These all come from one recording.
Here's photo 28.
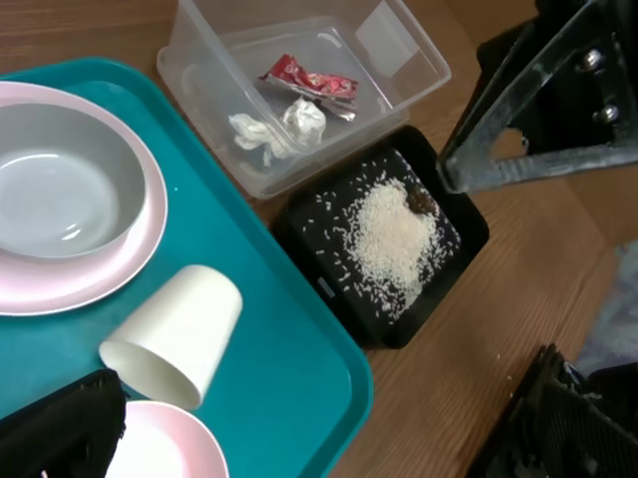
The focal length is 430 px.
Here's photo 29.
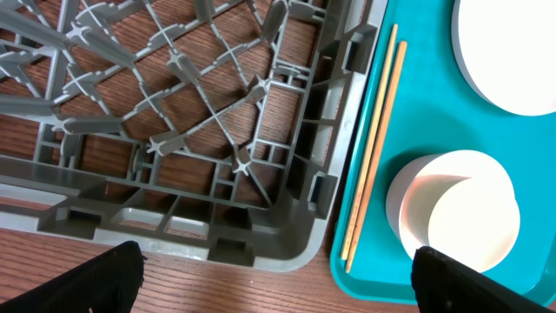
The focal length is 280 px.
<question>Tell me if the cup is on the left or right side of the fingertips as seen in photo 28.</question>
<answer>left</answer>
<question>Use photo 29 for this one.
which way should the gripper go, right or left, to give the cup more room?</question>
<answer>left</answer>
